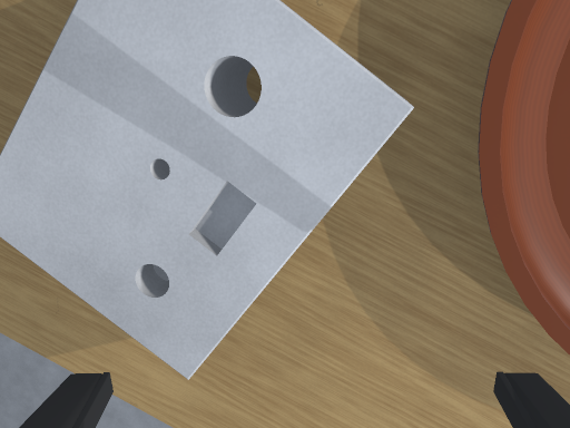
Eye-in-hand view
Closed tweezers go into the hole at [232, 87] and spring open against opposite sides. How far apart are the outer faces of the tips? Roughly 1.3 centimeters.
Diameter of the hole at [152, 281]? Roughly 0.9 centimeters.
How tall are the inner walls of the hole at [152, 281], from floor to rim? Roughly 1.0 centimeters.
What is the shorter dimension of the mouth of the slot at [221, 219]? Roughly 0.9 centimeters.
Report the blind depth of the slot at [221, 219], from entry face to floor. Roughly 0.4 centimeters.
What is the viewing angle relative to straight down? Roughly 19°.
